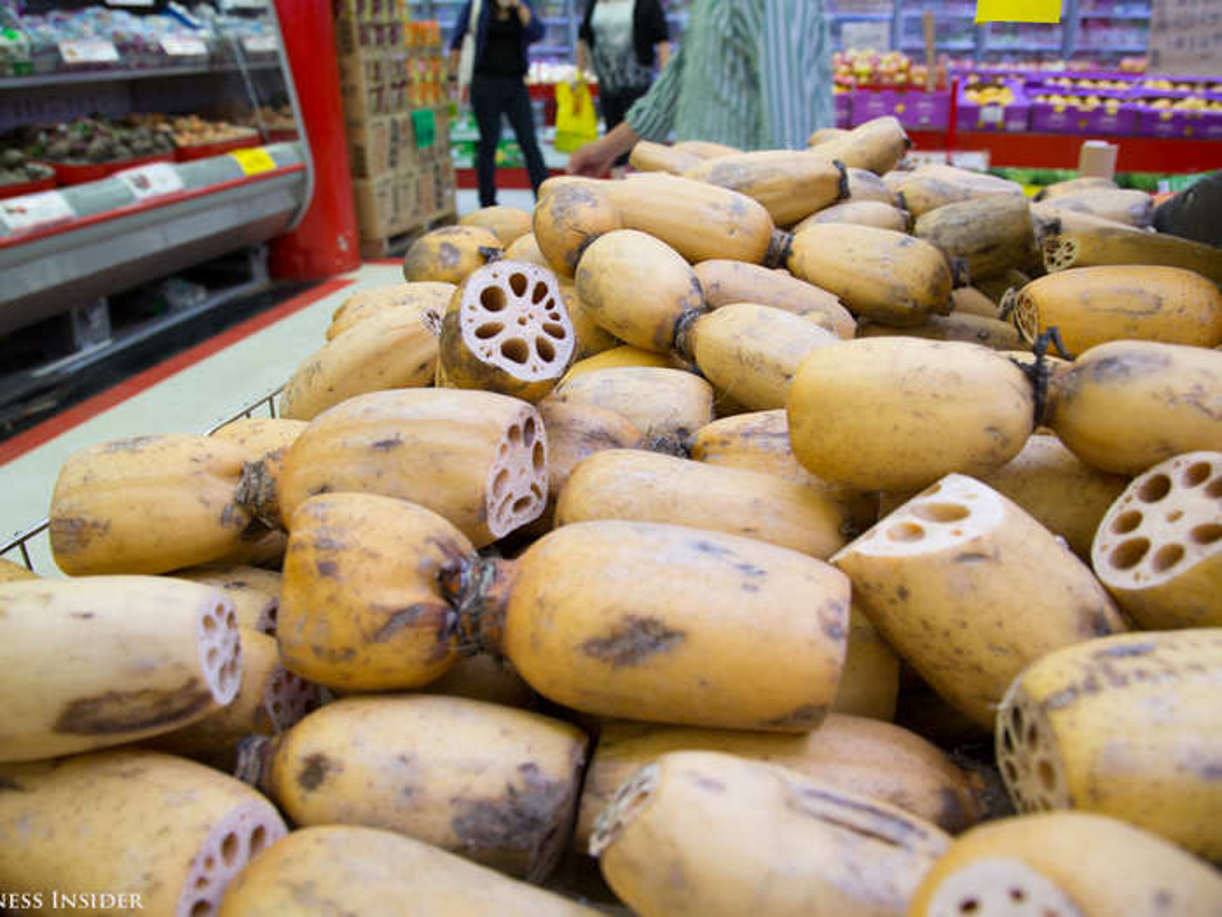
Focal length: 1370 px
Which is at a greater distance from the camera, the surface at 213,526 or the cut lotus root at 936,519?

surface at 213,526

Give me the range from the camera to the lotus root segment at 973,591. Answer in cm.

57.4

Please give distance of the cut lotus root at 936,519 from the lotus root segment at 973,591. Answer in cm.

4.2

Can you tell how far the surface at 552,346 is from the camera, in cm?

78.4

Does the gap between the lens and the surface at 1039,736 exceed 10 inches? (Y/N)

Y

